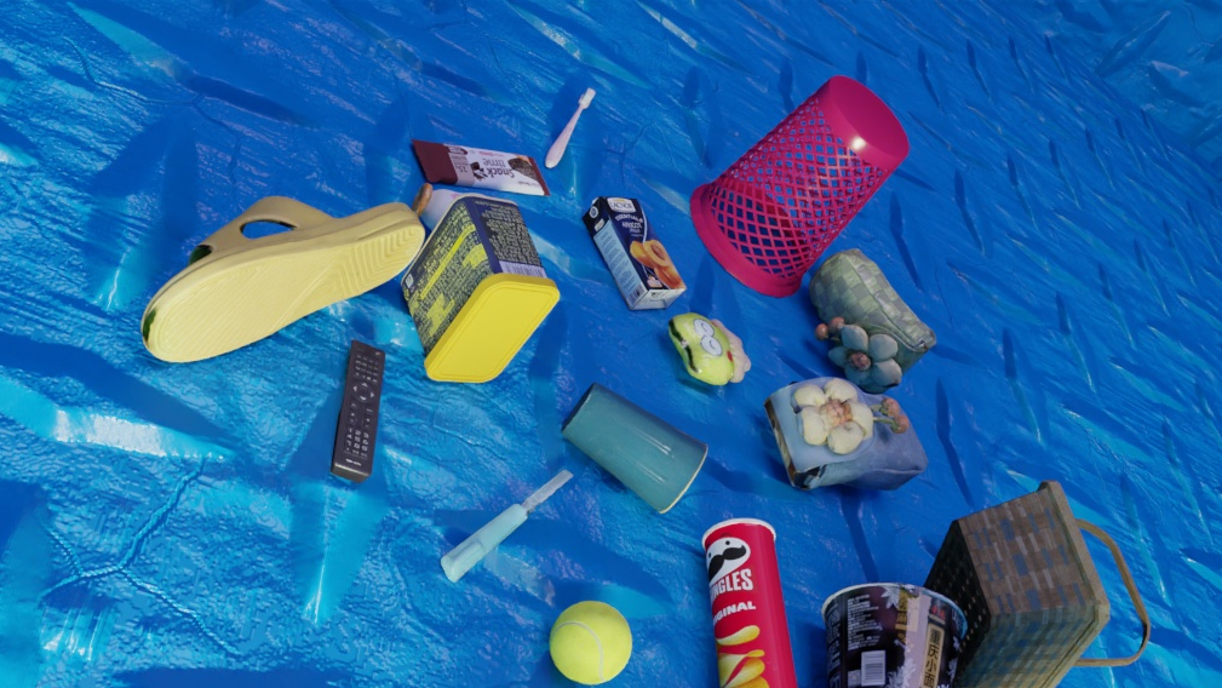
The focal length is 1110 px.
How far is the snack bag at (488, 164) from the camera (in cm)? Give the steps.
Edges: (417, 161), (543, 177)
True size across the line of sight ~ 13.4 cm
Apparent size = sqrt((543 - 417)**2 + (177 - 161)**2) = 127 px
Distance = focal length * true size / apparent size = 1110 * 13.4 / 127 = 117.1 cm
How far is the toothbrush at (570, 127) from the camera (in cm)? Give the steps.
Edges: (591, 87), (547, 168)
True size across the line of sight ~ 10.8 cm
Apparent size = sqrt((591 - 547)**2 + (168 - 87)**2) = 92 px
Distance = focal length * true size / apparent size = 1110 * 10.8 / 92 = 130.3 cm
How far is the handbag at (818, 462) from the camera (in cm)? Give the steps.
Edges: (773, 434), (917, 435)
True size across the line of sight ~ 15.8 cm
Apparent size = sqrt((917 - 773)**2 + (435 - 434)**2) = 144 px
Distance = focal length * true size / apparent size = 1110 * 15.8 / 144 = 121.8 cm
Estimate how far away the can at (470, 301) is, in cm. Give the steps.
Edges: (480, 195), (480, 383)
True size across the line of sight ~ 16.5 cm
Apparent size = 383 - 195 = 188 px
Distance = focal length * true size / apparent size = 1110 * 16.5 / 188 = 97.4 cm
